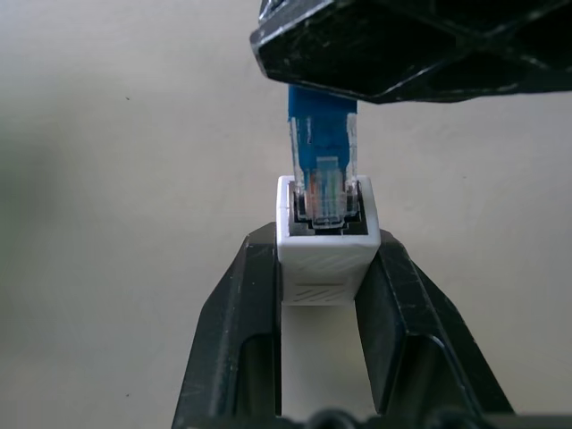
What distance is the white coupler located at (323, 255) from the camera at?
74 millimetres
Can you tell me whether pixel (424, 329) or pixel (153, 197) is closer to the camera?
pixel (424, 329)
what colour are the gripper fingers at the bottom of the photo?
they're black.
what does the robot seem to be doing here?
it looks like a cable plug is being lined up with or pushed into a socket held by the gripper.
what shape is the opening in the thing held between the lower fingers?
it's roughly rectangular, with a notched edge.
